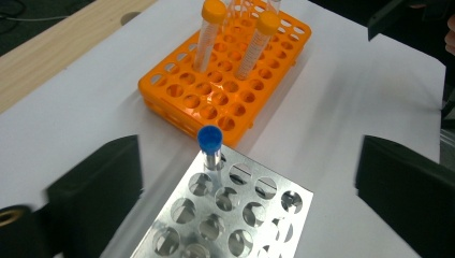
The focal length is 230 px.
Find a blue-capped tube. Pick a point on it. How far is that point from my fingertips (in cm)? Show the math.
Where the fingertips would meet: pixel (247, 144), depth ≈ 11.4 cm
Blue-capped tube: pixel (209, 133), depth ≈ 15.0 cm
Forward = object depth − fingertip depth = 15.0 − 11.4 = 3.6 cm
Right of the fingertips ≈ -2.1 cm
Down from the fingertips ≈ -0.4 cm
Straight-line distance = √(forward² + right² + down²) = √(3.6² + (-2.1)² + (-0.4)²) = 4.2 cm
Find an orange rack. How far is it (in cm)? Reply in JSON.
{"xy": [197, 99], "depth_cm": 25.4}
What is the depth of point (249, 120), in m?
0.254
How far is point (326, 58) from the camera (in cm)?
38.9
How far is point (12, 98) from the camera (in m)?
0.291
